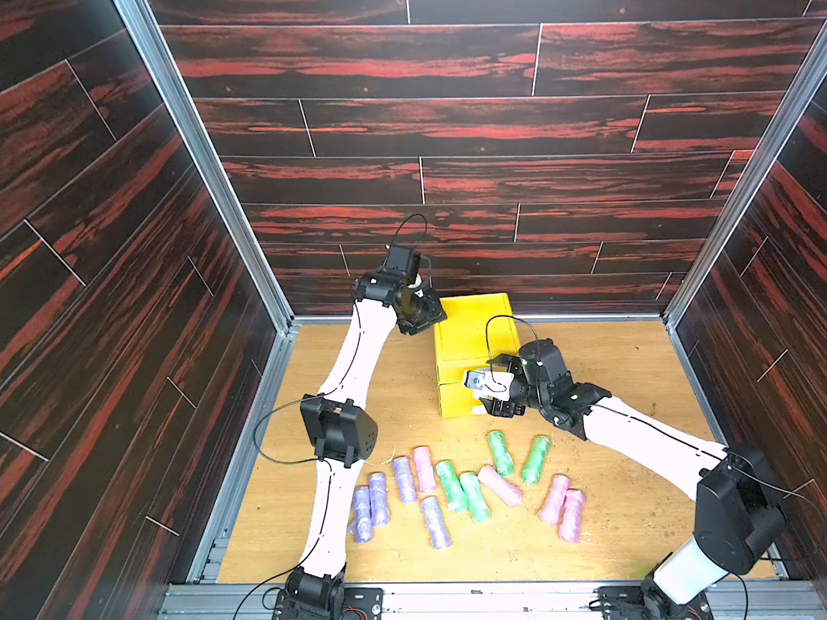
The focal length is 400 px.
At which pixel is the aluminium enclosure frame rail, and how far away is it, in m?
(779, 614), 0.745 m
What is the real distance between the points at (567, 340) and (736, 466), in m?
0.717
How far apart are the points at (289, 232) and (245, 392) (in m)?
0.428
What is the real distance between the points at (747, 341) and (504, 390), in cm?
62.3
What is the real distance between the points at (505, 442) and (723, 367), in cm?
59.0
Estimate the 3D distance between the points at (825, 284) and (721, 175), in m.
0.344
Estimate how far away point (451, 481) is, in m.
0.889
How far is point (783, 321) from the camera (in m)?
0.827
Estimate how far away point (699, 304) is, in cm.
116.6
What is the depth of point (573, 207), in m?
0.969
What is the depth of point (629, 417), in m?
0.565
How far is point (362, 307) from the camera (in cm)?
66.2
